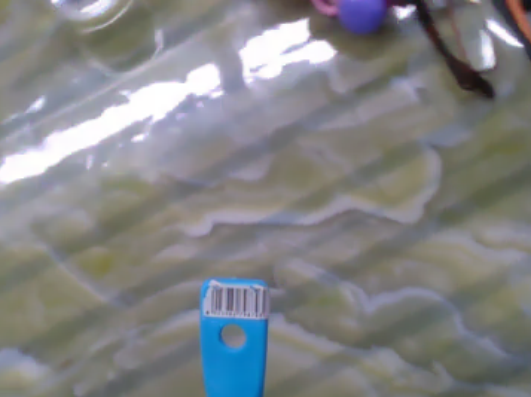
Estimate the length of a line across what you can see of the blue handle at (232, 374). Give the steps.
Physical size ~ 1.4 cm
Endpoints: (204, 374), (264, 374)
Size in the image = 264 - 204 = 60 px
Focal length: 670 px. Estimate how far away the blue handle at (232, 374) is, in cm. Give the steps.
Depth = focal length * physical size / size in the image = 670 * 1.4 / 60 = 15.6 cm
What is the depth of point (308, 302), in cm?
35.1
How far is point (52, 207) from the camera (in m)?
0.371
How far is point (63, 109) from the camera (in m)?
0.377
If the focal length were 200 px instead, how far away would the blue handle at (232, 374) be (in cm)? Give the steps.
Depth = focal length * physical size / size in the image = 200 * 1.4 / 60 = 4.7 cm
